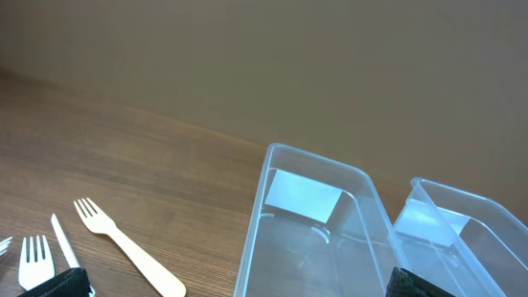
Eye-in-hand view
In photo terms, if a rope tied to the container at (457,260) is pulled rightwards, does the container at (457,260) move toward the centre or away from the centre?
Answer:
Away from the centre
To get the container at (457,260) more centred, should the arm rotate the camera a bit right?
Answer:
Yes
